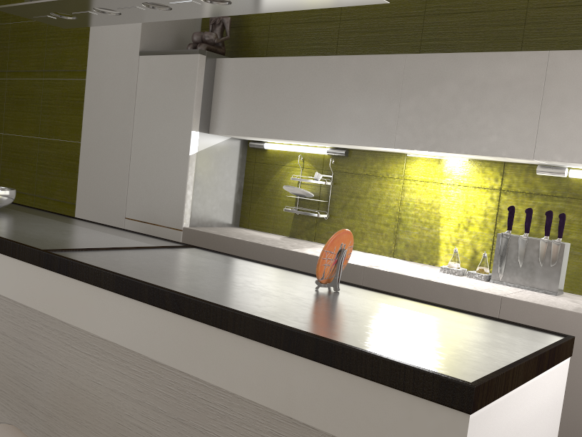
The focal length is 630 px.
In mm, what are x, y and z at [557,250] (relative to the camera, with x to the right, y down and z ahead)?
(1120, 135, 2634)

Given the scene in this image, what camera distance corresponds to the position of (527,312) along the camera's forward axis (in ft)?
7.88

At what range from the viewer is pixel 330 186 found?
355 cm

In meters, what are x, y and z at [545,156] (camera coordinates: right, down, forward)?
(1.01, -0.25, 2.50)

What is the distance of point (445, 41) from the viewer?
10.3 feet

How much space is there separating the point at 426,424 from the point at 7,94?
460cm

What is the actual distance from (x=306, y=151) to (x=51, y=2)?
1.65 m

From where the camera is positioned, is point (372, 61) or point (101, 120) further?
point (101, 120)

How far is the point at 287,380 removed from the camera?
1.40m

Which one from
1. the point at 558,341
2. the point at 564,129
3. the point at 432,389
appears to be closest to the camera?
the point at 432,389

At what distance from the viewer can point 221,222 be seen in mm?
3870

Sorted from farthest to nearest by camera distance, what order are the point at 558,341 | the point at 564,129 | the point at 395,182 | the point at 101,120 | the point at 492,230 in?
the point at 101,120
the point at 395,182
the point at 492,230
the point at 564,129
the point at 558,341

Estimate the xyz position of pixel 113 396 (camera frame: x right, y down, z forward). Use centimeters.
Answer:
(-60, 60, 214)

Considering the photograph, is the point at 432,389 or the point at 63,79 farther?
the point at 63,79

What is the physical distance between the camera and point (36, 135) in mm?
4618

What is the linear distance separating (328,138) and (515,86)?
3.12 ft

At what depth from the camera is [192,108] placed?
11.8 ft

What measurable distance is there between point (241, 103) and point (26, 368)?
1.78m

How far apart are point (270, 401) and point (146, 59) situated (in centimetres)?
290

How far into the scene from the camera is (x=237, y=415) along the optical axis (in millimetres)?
1779

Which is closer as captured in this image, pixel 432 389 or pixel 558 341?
pixel 432 389

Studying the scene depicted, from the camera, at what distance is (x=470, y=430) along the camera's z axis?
3.77 feet

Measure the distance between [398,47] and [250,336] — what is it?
7.42ft
